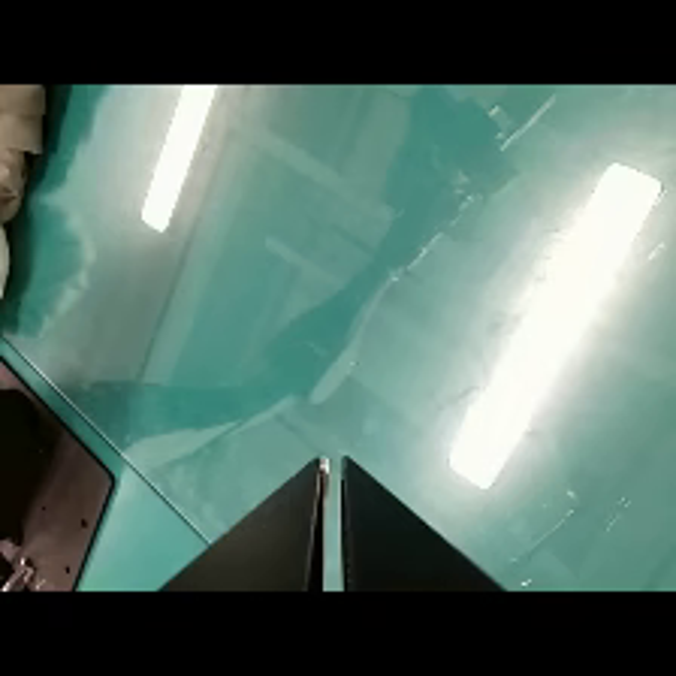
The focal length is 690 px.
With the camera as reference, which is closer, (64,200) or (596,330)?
(596,330)

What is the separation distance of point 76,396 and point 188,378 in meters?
0.139

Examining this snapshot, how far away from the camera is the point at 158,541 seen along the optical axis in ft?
1.789

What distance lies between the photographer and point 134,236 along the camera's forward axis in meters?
0.543

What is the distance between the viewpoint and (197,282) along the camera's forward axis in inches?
19.81

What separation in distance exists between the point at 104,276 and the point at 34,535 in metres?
0.252

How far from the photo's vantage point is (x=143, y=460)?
550 mm

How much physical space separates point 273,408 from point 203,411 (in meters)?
0.066

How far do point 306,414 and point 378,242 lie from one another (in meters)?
0.119

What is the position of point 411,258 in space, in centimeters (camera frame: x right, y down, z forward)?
(6.8, -6.8, 39.8)

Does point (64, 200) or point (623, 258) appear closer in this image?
point (623, 258)

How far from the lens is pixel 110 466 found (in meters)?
0.573

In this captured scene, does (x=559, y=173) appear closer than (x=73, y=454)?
Yes

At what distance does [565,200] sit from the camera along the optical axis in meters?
0.346

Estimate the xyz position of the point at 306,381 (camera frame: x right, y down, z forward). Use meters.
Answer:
(0.008, 0.004, 0.448)

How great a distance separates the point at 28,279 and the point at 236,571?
1.921 ft

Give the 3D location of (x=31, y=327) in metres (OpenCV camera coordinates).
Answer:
(-0.240, -0.044, 0.634)

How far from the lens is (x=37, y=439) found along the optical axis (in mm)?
625

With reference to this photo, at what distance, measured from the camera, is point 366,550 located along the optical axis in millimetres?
118

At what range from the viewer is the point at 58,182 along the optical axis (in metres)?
0.597

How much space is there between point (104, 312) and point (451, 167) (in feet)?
1.031
